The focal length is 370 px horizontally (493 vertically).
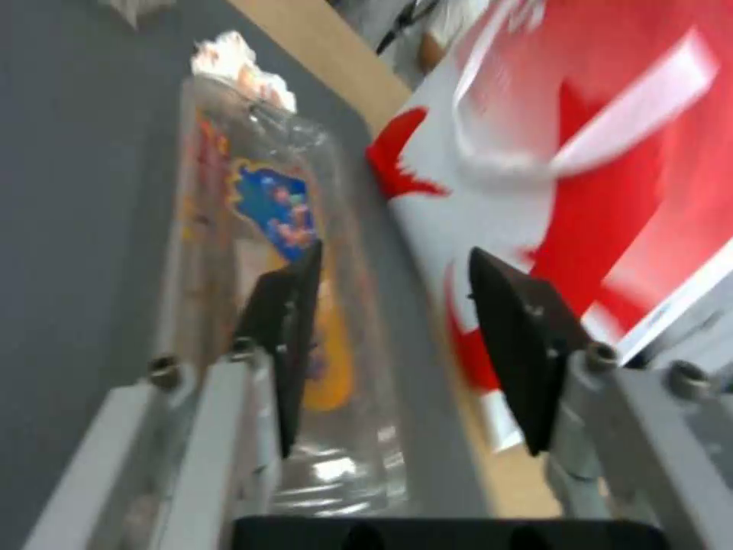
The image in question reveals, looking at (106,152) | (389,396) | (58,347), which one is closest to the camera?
(58,347)

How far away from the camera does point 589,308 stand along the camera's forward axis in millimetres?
281

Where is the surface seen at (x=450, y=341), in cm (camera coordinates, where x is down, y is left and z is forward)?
(4.8, -8.6, 37.6)

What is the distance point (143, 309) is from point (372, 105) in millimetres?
464

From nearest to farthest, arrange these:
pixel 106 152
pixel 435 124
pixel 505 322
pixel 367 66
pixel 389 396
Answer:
pixel 505 322 < pixel 106 152 < pixel 389 396 < pixel 435 124 < pixel 367 66

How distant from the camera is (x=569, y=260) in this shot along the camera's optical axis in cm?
27.8

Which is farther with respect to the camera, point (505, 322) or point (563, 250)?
point (563, 250)

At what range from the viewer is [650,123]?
0.713 feet

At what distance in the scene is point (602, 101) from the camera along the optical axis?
0.238 meters

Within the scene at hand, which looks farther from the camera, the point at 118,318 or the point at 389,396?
the point at 389,396

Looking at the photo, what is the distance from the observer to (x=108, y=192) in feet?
0.630

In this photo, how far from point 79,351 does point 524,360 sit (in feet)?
0.553

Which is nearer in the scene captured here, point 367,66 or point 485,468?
point 485,468

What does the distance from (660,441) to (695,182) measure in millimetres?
243

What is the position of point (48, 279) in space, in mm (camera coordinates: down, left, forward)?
(1, 133, 155)

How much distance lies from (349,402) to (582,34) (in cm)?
24.0

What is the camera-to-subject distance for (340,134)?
1.448 feet

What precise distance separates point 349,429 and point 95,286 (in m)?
0.149

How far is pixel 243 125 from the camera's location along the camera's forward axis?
283 mm

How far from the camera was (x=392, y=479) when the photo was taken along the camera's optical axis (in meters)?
0.241

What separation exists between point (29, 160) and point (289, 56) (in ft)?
1.054

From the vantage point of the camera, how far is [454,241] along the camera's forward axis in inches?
13.61

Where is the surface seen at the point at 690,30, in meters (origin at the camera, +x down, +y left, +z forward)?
(-0.105, -0.184, 0.208)
